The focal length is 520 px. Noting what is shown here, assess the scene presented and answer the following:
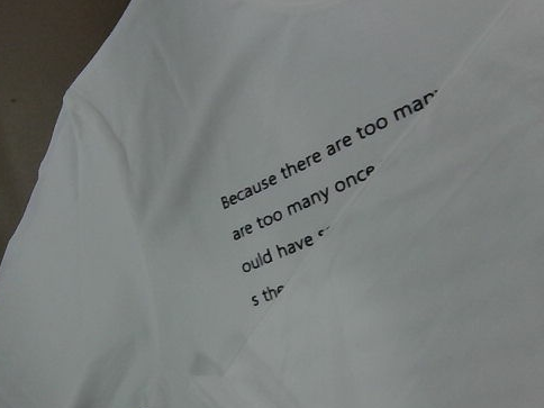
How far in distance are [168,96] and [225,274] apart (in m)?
0.14

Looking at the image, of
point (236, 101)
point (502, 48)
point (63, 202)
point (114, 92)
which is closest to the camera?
point (502, 48)

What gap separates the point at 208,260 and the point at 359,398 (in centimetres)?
13.3

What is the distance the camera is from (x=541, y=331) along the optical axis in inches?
10.44

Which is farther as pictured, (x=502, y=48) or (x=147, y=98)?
(x=147, y=98)

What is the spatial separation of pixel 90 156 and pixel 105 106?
4.3 centimetres

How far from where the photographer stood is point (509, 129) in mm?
270

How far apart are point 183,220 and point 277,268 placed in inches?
3.17

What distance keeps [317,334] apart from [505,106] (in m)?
0.17

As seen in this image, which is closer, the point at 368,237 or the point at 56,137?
the point at 368,237

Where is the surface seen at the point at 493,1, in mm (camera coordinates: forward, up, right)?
(274, 106, 116)

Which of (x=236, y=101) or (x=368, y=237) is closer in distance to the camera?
(x=368, y=237)

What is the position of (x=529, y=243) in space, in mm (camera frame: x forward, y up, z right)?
(267, -20, 131)

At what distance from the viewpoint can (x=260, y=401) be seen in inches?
13.46

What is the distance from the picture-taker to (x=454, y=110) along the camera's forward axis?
11.15 inches

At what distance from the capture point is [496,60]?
0.897ft

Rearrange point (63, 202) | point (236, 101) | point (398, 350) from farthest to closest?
point (63, 202), point (236, 101), point (398, 350)

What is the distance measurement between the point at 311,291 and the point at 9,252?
0.979 feet

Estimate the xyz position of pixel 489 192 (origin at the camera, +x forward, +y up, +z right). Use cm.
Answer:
(27.6, 0.6, 11.4)

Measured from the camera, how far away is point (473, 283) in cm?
28.0

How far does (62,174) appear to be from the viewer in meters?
0.43

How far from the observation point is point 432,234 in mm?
290

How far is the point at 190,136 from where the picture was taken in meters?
0.37
